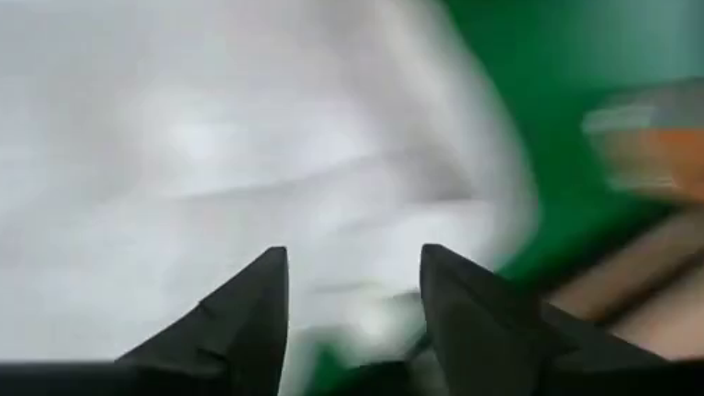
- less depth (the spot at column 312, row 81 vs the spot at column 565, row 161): spot at column 312, row 81
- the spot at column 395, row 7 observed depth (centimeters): 24.9
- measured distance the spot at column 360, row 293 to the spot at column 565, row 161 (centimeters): 17.0
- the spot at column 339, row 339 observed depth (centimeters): 26.9
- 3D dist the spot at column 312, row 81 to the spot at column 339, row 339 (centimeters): 15.0
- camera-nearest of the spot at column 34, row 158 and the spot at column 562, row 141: spot at column 34, row 158
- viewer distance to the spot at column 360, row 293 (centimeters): 27.0
